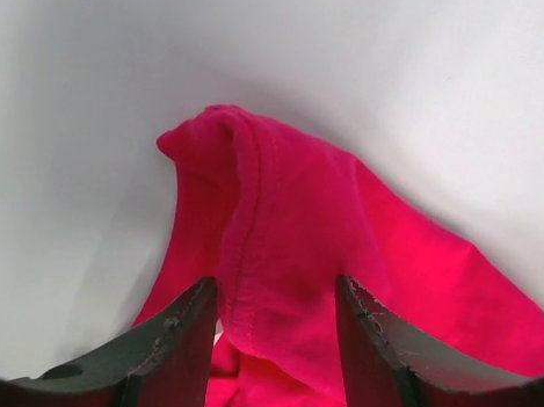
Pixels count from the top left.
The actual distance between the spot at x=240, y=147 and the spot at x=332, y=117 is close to four centimetres.
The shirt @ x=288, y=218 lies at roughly fourteen centimetres from the camera.
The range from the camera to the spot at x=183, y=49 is fourteen centimetres.
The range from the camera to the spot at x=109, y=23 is fourteen centimetres.
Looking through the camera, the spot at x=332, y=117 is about sixteen centimetres away.
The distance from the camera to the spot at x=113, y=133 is fifteen centimetres.
